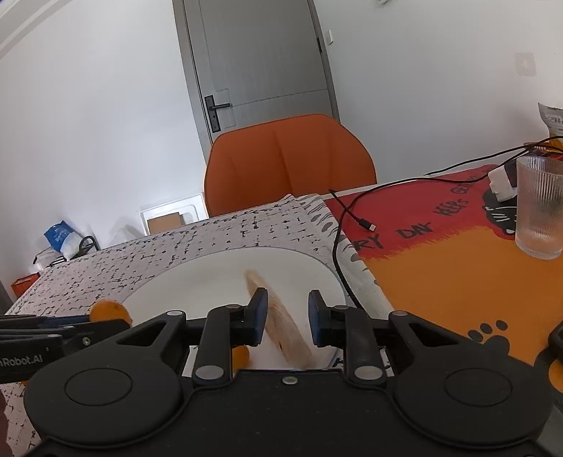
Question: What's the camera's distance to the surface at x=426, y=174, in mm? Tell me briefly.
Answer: The surface at x=426, y=174 lies at roughly 525mm from the camera.

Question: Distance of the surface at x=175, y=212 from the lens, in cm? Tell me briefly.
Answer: From the viewpoint of this photo, the surface at x=175, y=212 is 169.6cm away.

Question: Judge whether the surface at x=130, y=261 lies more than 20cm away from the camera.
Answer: Yep

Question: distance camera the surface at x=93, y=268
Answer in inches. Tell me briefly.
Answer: The camera sees the surface at x=93, y=268 at a depth of 16.5in.

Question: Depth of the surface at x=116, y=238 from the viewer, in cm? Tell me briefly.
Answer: Measured from the camera, the surface at x=116, y=238 is 156.2cm away.

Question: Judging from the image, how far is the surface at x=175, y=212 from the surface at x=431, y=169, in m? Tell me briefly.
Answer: Going straight from the surface at x=175, y=212 to the surface at x=431, y=169 covers 1.501m.

